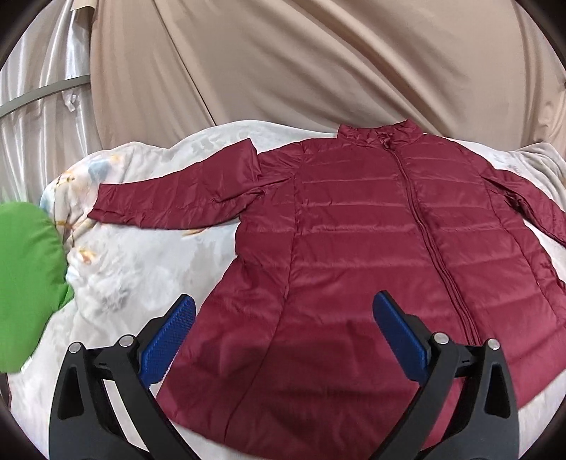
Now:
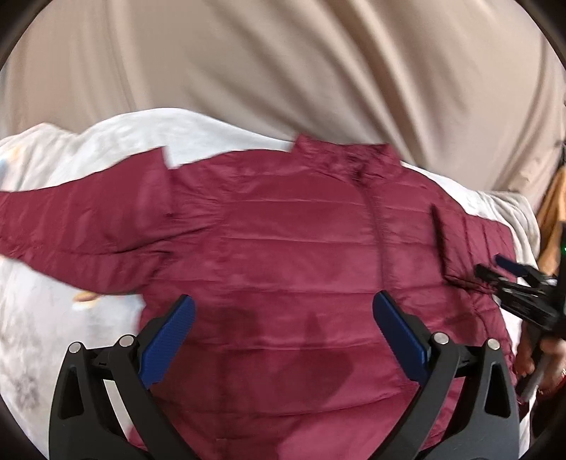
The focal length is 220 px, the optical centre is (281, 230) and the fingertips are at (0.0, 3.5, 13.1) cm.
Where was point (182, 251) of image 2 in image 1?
[269, 191]
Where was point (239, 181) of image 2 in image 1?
[303, 157]
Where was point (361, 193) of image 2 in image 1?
[391, 154]
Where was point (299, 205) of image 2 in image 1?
[345, 163]
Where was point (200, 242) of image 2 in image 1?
[281, 187]
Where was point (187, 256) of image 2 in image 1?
[273, 194]
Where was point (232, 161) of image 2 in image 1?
[297, 147]
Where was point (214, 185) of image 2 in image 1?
[286, 160]
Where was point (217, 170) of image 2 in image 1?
[287, 153]
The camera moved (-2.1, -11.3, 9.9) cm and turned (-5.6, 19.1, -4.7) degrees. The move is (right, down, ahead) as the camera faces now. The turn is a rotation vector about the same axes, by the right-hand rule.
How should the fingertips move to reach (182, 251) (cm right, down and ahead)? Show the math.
In image 1: (269, 191)
Lens distortion: small
Corrected for the turn = (269, 191) rotated by (5.6, -19.1, 4.7) degrees = (195, 160)
Shift in y = 160 − 251 = -91 px
Pixels from centre = 160 − 230 = -70 px
Depth = (focal length × move down − pixels from centre × move ahead) / shift = (220 × (-11.3) − (-70) × 9.9) / (-91) = (-2486 − (-693)) / (-91) = -1793 / (-91) = 19.7 cm
Right of the camera ≈ -9.6 cm
Down from the camera ≈ 2.0 cm
From the fingertips = (right, down, depth) − fingertips = (-9.6, 2.0, 19.7) − (0.0, 3.5, 13.1) = (-9.6, -1.5, 6.6) cm
If I closed now, would that point be between the fingertips? no
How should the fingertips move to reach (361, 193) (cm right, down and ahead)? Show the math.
In image 1: (391, 154)
Lens distortion: too large to triangulate
Depth by eye ≈ 27.8 cm
Right of the camera ≈ 10.8 cm
Down from the camera ≈ -5.0 cm
From the fingertips = (right, down, depth) − fingertips = (10.8, -5.0, 27.8) − (0.0, 3.5, 13.1) = (10.8, -8.5, 14.7) cm
If I closed now, would that point be between the fingertips? no
